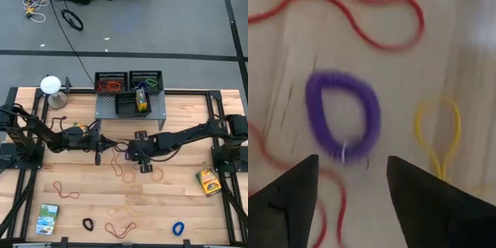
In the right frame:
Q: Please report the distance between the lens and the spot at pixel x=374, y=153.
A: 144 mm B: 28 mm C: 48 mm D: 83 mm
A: A
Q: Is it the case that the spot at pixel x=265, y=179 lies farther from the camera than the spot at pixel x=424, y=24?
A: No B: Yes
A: A
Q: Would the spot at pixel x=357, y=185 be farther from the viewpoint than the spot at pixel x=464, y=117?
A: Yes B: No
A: B
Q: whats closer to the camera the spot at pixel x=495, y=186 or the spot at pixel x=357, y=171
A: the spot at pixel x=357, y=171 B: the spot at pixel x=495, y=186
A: A
